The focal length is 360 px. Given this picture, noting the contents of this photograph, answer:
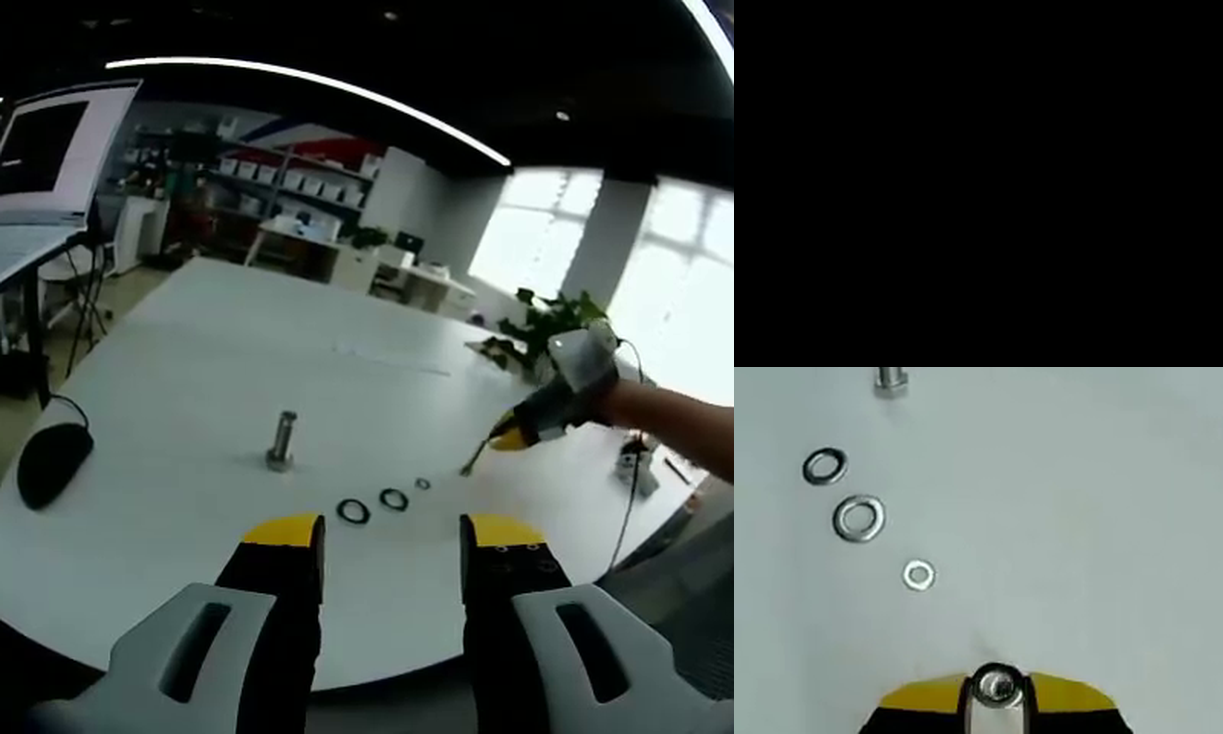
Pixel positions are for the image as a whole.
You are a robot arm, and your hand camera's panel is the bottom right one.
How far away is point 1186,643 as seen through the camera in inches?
8.53

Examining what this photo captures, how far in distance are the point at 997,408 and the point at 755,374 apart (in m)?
0.268

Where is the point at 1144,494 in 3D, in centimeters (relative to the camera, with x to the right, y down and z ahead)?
(13.8, -4.4, 27.2)

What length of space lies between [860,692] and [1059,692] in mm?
129

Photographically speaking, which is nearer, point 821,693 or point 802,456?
point 821,693

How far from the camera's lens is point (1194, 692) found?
0.657 feet

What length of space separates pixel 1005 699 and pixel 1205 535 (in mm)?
238

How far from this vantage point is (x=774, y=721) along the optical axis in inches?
6.60

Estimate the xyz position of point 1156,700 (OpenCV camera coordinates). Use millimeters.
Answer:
(114, 100, 197)

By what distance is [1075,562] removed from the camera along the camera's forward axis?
0.776 ft

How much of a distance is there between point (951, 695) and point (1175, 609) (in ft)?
0.647

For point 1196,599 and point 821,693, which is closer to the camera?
point 821,693

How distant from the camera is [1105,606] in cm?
22.4

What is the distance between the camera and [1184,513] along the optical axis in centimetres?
26.9

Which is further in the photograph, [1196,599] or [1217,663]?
[1196,599]

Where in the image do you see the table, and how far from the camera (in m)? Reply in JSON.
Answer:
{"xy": [1127, 503], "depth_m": 0.266}

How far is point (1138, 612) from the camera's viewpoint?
22.4cm

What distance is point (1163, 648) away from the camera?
21.4cm
